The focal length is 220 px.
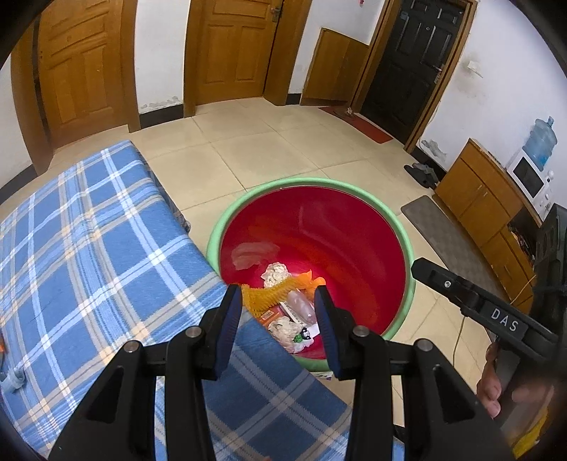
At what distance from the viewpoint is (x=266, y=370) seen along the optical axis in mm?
129

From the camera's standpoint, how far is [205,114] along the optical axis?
1.470m

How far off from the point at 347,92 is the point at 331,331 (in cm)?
270.9

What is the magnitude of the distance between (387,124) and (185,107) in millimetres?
2085

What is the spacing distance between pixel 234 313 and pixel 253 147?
1.319m

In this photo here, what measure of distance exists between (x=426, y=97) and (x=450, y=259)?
1.675 metres

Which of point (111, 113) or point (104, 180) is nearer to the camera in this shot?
point (104, 180)

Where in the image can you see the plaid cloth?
(89,230)

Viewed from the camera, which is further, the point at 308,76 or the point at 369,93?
the point at 369,93

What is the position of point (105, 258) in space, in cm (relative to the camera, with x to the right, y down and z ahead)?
(-15.9, 2.2, 15.0)

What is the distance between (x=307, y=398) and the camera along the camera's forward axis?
4.72 inches

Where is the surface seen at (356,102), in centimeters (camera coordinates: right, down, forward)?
(89.2, -155.1, 211.8)

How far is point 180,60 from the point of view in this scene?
3.314 ft

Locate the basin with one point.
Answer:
(408, 248)

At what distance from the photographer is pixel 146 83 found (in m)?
1.000

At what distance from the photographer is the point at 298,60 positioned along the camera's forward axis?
149.4 centimetres

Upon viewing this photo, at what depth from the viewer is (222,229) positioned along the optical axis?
224 millimetres

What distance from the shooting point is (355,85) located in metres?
1.979
